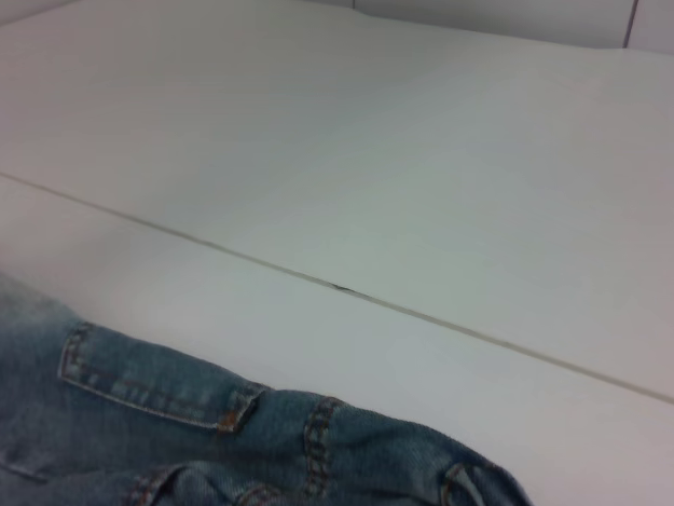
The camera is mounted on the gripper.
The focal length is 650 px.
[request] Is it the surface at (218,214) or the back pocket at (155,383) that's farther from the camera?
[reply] The surface at (218,214).
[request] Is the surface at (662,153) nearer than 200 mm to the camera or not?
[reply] No.
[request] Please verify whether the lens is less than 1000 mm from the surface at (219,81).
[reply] Yes.
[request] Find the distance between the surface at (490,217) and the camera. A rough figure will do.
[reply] Around 507 mm.
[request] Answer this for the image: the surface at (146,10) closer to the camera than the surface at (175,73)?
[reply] No.
